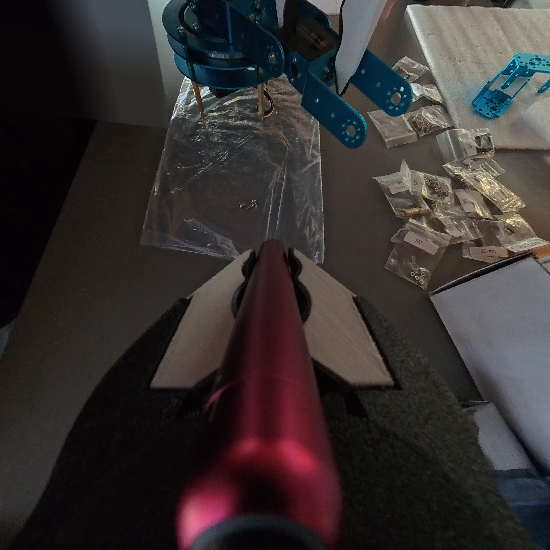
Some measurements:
1. The spot at (514, 215) is it farther from camera than the spot at (9, 386)?
A: No
B: Yes
B
2. Which would the camera see as farther away: the spot at (346, 355) or the spot at (113, 312)?
A: the spot at (346, 355)
B: the spot at (113, 312)
B
3. Quick one: depth of the spot at (172, 246)?
A: 215 millimetres
B: 120 millimetres
A
4. Using depth, how far is the spot at (172, 246) from the spot at (82, 256)?
A: 80 millimetres
B: 31 millimetres
C: 50 millimetres
D: 128 millimetres
A
5. What depth would a depth sensor at the camera report for the spot at (392, 235)?
A: 152 millimetres
B: 228 millimetres
C: 102 millimetres
D: 341 millimetres
B
6. The spot at (82, 256): less than 300 millimetres from camera?
A: No
B: Yes
B
7. The spot at (346, 355) is how far from the spot at (9, 386)?
A: 869 millimetres
B: 463 millimetres
C: 246 millimetres
D: 131 millimetres
C
